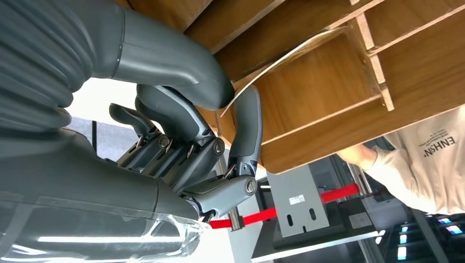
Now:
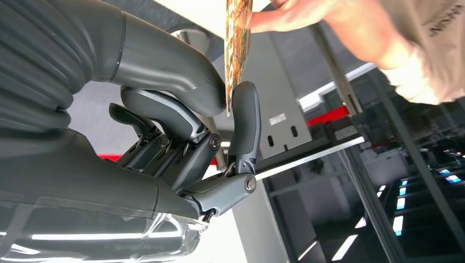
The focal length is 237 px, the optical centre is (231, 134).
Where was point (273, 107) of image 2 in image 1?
[293, 187]
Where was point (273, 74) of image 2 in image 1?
hidden
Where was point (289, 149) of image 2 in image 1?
[308, 232]
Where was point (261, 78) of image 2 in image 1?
hidden
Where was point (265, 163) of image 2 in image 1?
[285, 242]
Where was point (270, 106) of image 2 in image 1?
[289, 185]
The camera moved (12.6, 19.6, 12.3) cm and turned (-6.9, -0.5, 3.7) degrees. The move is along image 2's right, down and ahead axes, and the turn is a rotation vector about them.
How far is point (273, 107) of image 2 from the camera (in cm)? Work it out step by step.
Same point in image 1: (293, 187)
Lens distortion: small
With the camera's turn undone = (293, 187) rotated by (6.9, 0.5, -3.7) degrees = (296, 154)
Parallax in y = 154 − 107 = 47 px
Pixels from centre = 154 − 134 = 20 px
Depth = (focal length × move down − pixels from centre × move ahead) ÷ parallax = (237 × 19.6 − 20 × 12.3) ÷ 47 = (4645.2 − 246) ÷ 47 = 4399.2 ÷ 47 = 93.6 cm
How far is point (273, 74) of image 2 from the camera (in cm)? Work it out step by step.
Same point in image 1: hidden, so can't triangulate
Estimated depth ≈ 99.6 cm
